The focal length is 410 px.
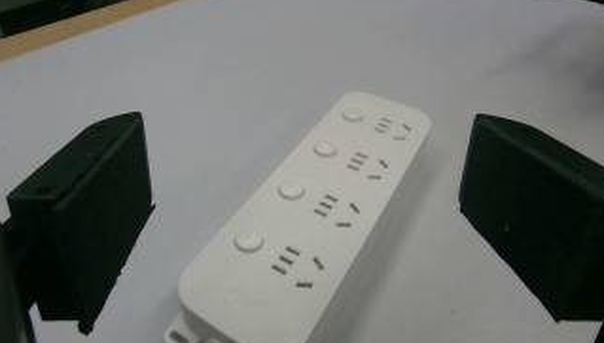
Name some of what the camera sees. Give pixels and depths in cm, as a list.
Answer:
- power strip (311, 216): 22.2 cm

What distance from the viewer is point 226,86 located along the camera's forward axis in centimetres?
37.0

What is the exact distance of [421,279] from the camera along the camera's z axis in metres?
0.23

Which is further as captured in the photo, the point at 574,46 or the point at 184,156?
the point at 574,46

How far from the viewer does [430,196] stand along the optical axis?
0.914 feet

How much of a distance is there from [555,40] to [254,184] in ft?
1.24

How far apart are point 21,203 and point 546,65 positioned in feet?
1.51

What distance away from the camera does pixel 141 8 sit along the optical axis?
554mm

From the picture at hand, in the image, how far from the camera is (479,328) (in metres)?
0.21

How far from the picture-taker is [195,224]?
25.4 centimetres

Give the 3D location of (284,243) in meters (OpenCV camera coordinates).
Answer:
(-0.009, 0.036, 0.209)

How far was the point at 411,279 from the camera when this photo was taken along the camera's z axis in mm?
232

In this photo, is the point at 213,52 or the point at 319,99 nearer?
the point at 319,99

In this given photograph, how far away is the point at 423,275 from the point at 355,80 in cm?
20.6

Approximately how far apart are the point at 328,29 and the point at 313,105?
151mm

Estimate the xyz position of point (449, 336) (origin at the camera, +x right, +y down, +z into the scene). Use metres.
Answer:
(0.072, 0.081, 0.209)

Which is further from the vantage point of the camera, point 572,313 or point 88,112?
point 88,112

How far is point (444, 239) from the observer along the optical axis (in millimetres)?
252
